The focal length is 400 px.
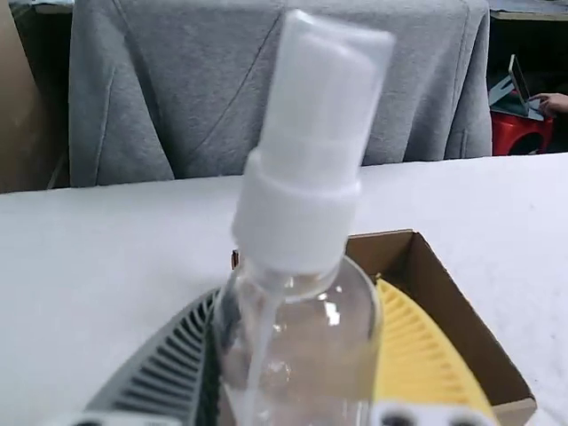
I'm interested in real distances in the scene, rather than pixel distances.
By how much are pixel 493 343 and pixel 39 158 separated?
1137 mm

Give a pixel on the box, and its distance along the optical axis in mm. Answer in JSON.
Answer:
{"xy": [456, 311], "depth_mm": 276}

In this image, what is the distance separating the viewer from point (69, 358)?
0.926 feet

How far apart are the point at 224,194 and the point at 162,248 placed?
10.1 centimetres

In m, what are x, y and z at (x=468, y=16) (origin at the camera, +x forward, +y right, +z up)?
(0.441, 0.201, 0.217)

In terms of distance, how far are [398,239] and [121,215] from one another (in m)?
0.269

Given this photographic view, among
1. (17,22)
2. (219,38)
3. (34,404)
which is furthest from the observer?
(17,22)

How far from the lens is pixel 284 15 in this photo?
38.2 centimetres

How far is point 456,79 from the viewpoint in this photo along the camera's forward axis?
48.2 centimetres

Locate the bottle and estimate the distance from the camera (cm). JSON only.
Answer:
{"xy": [297, 329], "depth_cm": 12.0}

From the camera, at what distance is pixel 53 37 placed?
3.888 ft

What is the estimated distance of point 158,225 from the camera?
15.61 inches

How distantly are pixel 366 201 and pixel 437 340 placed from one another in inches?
13.11

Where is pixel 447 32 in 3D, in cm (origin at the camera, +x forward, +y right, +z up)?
(44.3, 17.9, 20.0)

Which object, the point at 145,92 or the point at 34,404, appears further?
the point at 145,92

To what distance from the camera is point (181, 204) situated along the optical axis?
425 millimetres

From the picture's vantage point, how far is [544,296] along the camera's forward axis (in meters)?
0.360

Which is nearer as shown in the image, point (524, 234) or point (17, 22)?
point (524, 234)

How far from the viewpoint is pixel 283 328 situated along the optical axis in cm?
12.0
